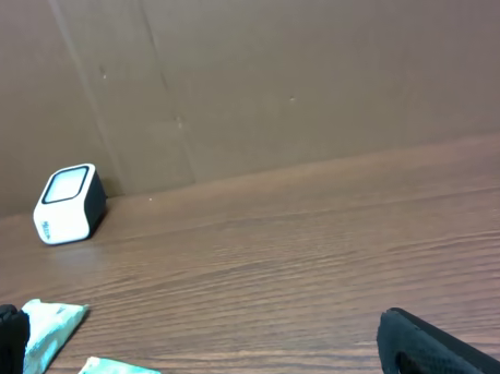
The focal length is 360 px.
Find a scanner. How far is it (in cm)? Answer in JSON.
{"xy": [69, 204], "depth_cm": 55.3}
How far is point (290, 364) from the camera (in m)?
0.28
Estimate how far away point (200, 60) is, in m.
0.56
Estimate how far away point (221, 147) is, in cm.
62.3
